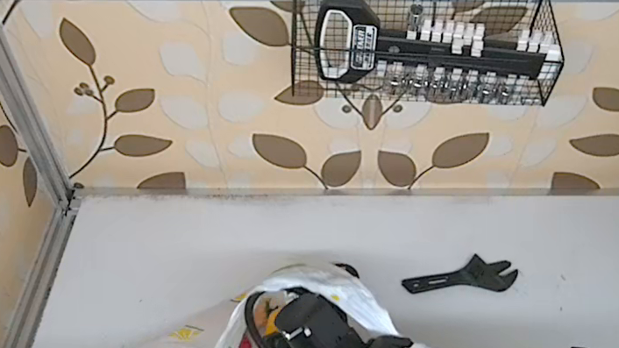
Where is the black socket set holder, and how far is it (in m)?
(352, 40), 0.855 m
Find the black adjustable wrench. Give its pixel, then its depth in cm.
(496, 276), 109.5 cm
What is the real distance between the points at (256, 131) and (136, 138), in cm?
22.5
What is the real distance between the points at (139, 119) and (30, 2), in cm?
24.5
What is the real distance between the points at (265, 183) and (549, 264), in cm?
54.4
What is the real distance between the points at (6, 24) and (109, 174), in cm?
32.3
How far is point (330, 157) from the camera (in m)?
1.21
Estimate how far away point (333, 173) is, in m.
1.24
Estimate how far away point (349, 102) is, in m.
1.11
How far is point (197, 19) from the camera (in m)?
0.99
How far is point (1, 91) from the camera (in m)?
1.07
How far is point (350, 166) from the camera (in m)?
1.22
